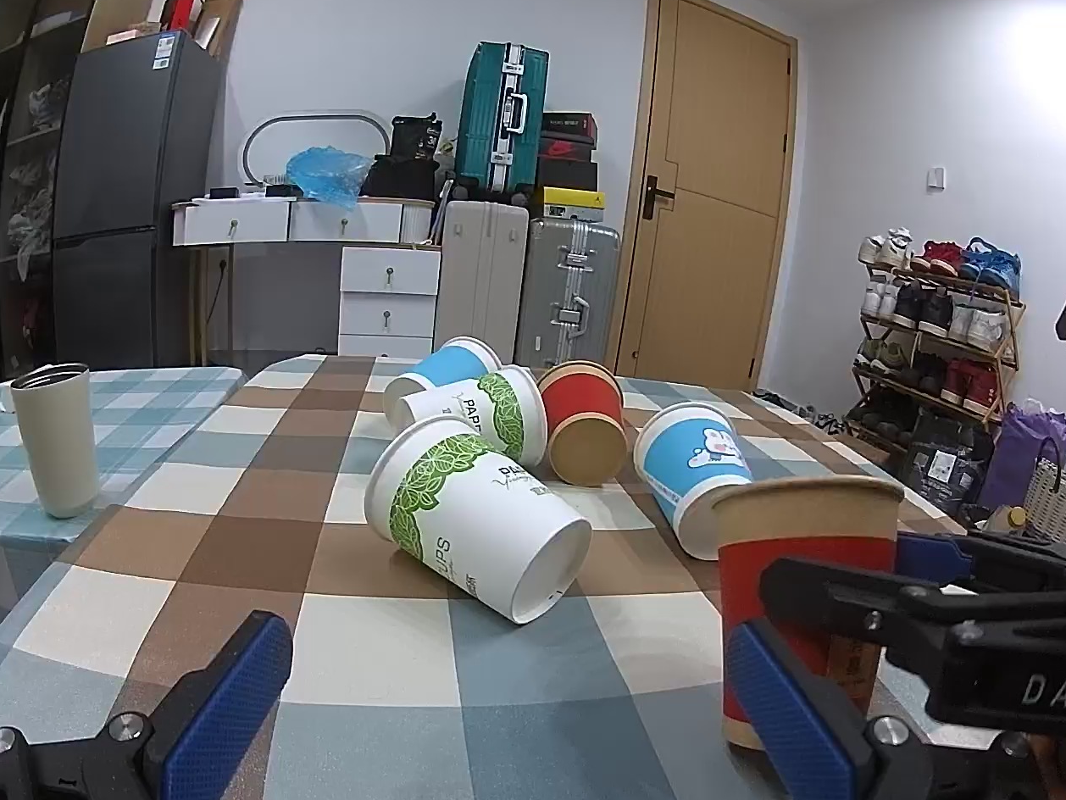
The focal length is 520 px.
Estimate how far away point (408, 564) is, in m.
0.265
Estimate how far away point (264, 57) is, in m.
1.735
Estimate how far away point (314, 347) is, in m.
2.326
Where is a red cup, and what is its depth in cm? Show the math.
Pixel: (585, 401)
Endpoints: (548, 428), (622, 418)
Span in pixels = sqrt((622 - 548)**2 + (428 - 418)**2) = 75 px
Real span ~ 5.3 cm
Distance = focal length * real span / span in pixels = 520 * 5.3 / 75 = 36.7 cm
